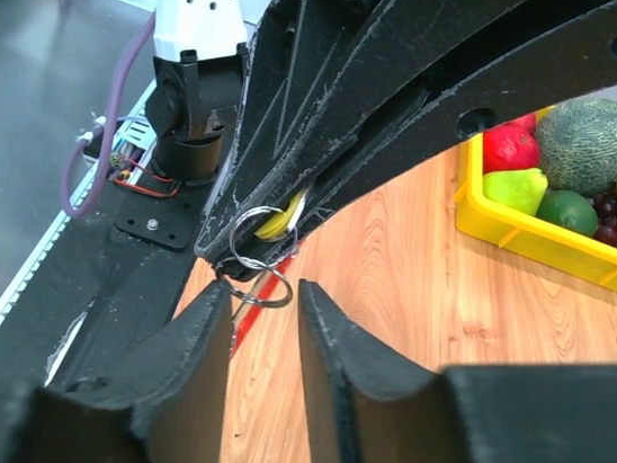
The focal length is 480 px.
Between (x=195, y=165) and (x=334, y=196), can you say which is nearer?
(x=334, y=196)

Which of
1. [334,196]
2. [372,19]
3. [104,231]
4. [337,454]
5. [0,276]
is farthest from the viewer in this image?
[104,231]

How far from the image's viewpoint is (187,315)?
0.112 meters

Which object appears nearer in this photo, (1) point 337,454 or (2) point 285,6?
(1) point 337,454

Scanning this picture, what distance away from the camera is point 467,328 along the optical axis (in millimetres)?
493

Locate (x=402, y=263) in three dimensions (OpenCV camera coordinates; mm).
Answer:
(98, 33, 518)

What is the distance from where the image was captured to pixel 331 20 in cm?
13.5

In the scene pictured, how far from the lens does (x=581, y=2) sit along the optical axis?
0.092m

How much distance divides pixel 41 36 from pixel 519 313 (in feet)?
2.063

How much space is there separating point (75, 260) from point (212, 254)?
1.039ft

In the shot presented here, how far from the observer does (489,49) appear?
10.4 centimetres

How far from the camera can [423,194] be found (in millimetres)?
592

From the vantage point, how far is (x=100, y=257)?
0.410m

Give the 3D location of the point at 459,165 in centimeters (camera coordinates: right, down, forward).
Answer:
(19.1, -8.5, 63.4)

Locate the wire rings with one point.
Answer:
(258, 277)

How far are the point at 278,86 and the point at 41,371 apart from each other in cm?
30.8

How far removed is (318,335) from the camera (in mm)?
101

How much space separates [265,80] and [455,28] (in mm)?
66
